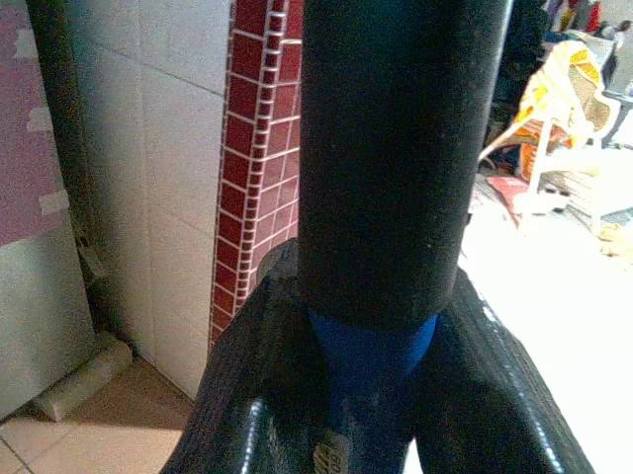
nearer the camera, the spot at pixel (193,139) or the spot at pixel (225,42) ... The spot at pixel (225,42).
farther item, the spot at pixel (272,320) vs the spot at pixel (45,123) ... The spot at pixel (45,123).
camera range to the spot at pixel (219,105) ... 53.5 centimeters.
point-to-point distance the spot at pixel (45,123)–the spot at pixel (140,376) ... 63.1 centimeters.
